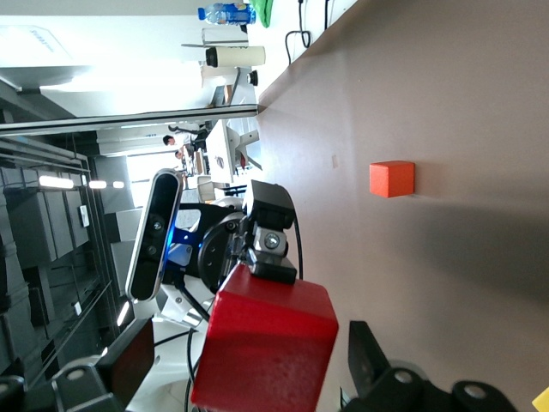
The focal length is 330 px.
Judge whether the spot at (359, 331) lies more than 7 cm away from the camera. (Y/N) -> Y
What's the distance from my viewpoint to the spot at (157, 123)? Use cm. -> 123.1 cm
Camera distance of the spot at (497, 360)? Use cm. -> 41.0 cm
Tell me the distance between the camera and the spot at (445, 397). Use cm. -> 10.1 cm
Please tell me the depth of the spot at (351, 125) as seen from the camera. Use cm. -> 66.5 cm
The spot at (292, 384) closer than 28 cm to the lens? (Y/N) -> Y
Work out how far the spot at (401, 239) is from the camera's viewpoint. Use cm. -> 56.3 cm
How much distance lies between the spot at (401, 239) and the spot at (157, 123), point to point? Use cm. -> 100.6 cm
